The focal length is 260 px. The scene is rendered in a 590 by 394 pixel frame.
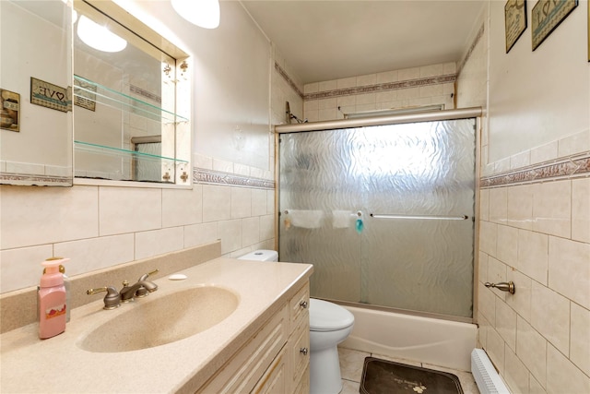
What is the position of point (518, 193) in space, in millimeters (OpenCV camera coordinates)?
(1004, -17, 1147)

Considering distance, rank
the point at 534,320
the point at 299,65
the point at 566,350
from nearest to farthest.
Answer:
the point at 566,350 < the point at 534,320 < the point at 299,65

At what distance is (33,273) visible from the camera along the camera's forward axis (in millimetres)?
662

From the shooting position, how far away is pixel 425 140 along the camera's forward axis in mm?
1781

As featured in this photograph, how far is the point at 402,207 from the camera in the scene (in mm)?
1839

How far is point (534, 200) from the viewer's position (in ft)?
3.33

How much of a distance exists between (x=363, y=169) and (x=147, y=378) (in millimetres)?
1757

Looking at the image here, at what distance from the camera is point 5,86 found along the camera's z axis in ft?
1.99

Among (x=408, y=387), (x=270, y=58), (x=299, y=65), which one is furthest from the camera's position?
(x=299, y=65)

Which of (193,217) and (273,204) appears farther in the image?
(273,204)

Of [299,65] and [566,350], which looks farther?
[299,65]

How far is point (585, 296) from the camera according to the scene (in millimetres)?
744

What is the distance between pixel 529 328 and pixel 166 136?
1.73 meters

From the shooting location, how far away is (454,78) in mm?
2408

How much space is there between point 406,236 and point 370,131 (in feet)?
2.66

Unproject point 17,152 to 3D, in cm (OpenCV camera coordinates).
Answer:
(-68, -11, 62)

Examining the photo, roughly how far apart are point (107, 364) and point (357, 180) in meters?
1.74

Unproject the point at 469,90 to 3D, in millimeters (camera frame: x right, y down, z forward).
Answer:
(1346, -817, 1968)

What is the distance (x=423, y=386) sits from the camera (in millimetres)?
1494

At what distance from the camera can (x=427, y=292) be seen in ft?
5.87

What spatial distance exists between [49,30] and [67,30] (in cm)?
5

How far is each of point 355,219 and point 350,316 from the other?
0.72 m

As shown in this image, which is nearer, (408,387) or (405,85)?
(408,387)
